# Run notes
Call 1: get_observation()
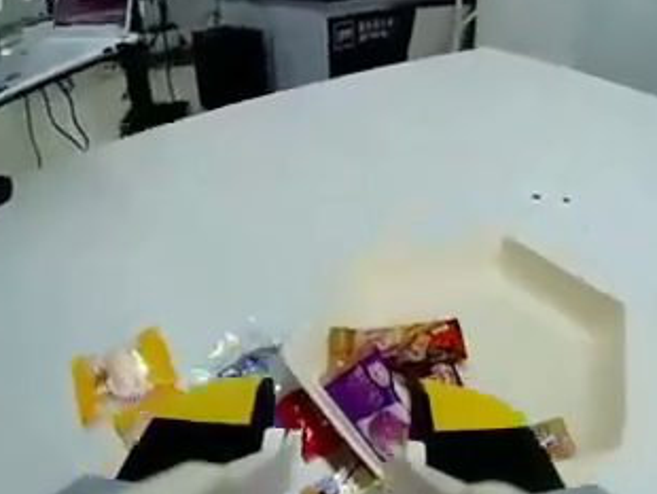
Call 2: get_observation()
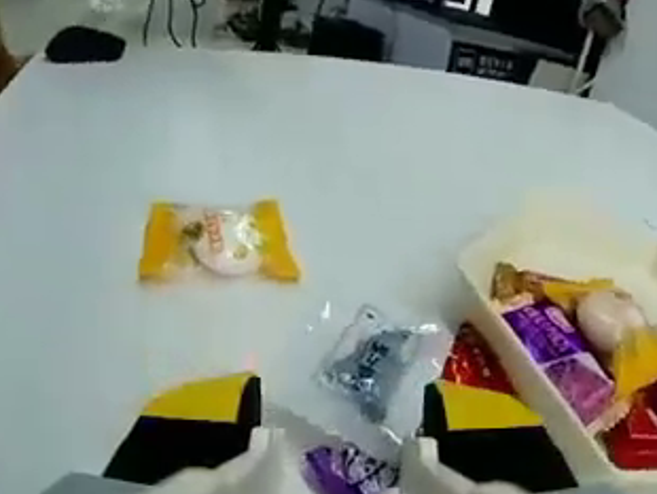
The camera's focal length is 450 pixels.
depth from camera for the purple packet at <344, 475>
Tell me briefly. Estimated at 13.1 centimeters.
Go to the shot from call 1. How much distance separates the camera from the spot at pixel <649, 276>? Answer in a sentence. The depth is 32.2 centimeters.
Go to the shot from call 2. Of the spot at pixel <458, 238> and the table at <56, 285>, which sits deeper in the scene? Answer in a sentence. The farther one is the spot at pixel <458, 238>.
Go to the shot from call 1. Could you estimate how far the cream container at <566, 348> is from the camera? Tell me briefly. Maybe 27.1 centimeters.
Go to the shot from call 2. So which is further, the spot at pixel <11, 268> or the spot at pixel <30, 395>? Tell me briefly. The spot at pixel <11, 268>, I'd say.
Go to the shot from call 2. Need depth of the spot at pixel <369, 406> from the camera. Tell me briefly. 14.8 centimeters, roughly.
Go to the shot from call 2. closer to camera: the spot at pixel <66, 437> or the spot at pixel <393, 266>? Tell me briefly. Looks like the spot at pixel <66, 437>.
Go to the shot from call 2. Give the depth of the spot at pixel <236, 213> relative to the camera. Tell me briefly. 21.6 centimeters or so.
